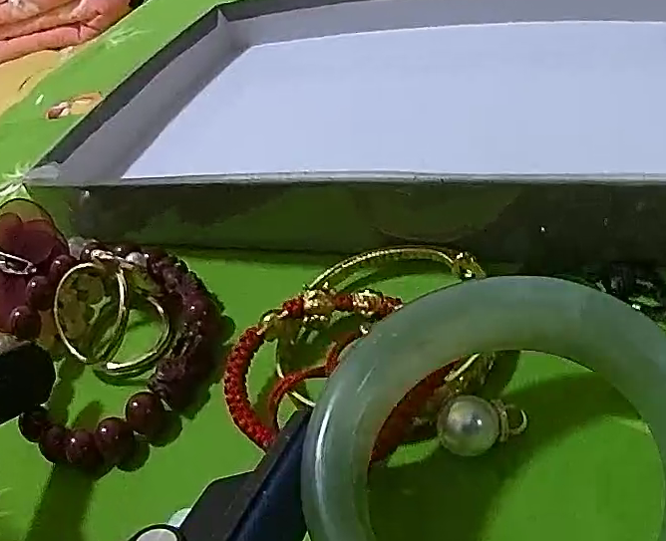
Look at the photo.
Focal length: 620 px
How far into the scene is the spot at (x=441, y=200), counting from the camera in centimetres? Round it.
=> It's about 16 centimeters away.
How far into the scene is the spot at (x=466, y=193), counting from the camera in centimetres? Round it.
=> It's about 15 centimeters away.
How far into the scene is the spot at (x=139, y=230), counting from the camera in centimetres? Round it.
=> It's about 22 centimeters away.
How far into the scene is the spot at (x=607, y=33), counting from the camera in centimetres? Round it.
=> It's about 25 centimeters away.
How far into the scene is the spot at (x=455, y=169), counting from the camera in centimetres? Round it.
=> It's about 20 centimeters away.
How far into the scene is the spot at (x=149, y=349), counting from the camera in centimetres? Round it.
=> It's about 19 centimeters away.
